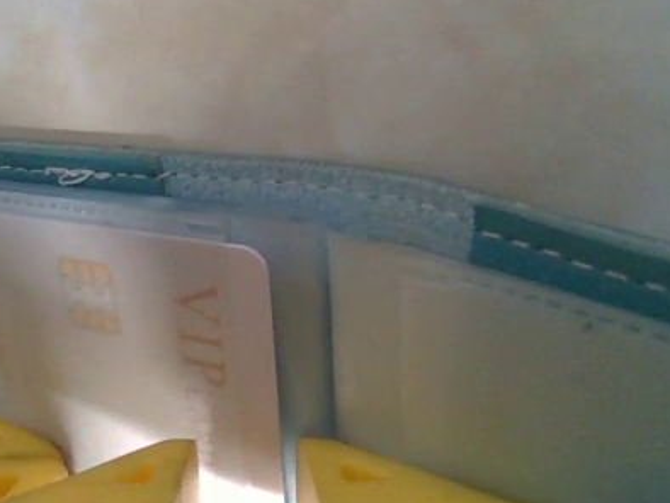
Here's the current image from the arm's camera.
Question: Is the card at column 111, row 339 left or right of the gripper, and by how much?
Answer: left: 2.0 cm

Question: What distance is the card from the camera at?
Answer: approx. 9.5 cm

